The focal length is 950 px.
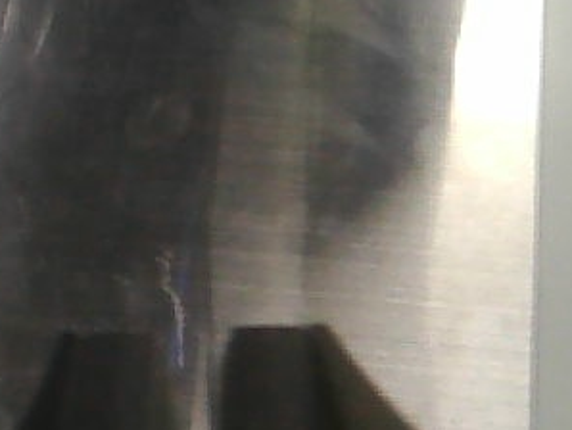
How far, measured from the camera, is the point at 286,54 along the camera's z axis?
244 mm

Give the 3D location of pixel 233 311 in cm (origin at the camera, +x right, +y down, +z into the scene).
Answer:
(-1.3, 2.3, 23.3)

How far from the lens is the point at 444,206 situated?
0.250m

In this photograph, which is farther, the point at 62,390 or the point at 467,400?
the point at 467,400

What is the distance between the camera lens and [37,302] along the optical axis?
22.8 centimetres

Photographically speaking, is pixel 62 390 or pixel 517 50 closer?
pixel 62 390

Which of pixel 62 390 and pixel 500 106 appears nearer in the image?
pixel 62 390

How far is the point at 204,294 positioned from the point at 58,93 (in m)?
0.063

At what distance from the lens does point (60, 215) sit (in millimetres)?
232

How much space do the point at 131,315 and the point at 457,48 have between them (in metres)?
0.110

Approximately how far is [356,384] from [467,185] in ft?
0.534

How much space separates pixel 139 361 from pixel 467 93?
17.9 cm

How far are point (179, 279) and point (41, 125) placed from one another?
5.3 cm

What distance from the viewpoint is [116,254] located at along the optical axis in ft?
0.756

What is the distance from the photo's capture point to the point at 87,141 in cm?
23.7

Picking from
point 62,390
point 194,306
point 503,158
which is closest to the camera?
point 62,390

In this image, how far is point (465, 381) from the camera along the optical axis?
238 mm

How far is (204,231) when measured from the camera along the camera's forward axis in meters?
0.233

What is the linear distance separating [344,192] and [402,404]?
0.052 metres

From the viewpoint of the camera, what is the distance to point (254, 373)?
0.098m

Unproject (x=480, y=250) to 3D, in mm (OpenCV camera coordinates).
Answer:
(48, 9, 249)

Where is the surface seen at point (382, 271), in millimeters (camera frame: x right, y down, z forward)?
(23, 14, 240)

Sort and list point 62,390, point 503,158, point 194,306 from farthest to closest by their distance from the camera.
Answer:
point 503,158 → point 194,306 → point 62,390
